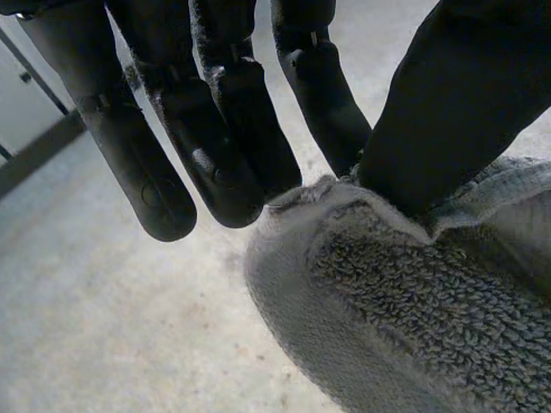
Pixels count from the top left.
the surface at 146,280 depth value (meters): 0.959
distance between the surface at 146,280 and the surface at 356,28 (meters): 0.932
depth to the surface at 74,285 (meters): 1.001
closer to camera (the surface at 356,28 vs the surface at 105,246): surface at 105,246
